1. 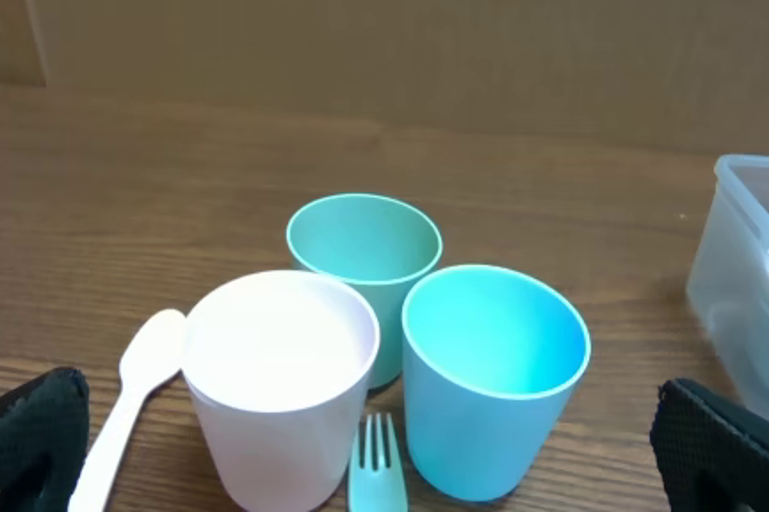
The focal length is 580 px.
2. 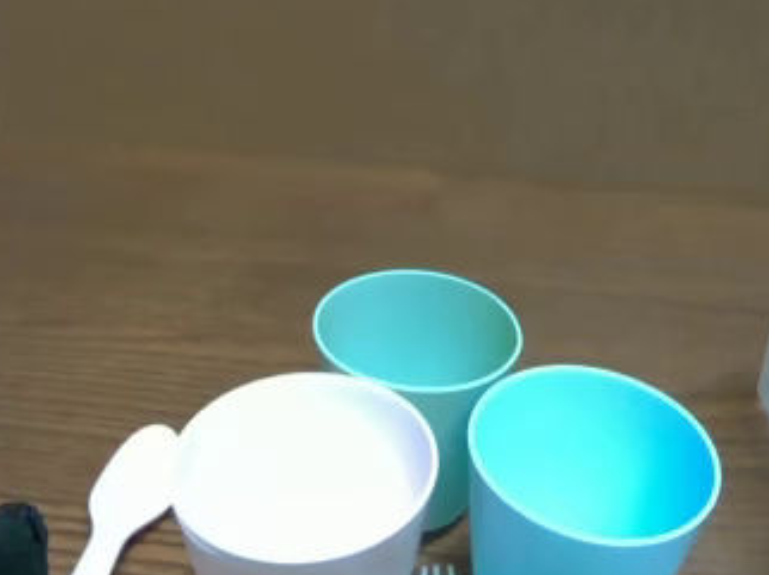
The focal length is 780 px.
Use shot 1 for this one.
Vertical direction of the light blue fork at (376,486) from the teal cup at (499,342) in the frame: down
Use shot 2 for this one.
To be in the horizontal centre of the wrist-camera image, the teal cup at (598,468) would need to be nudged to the left.
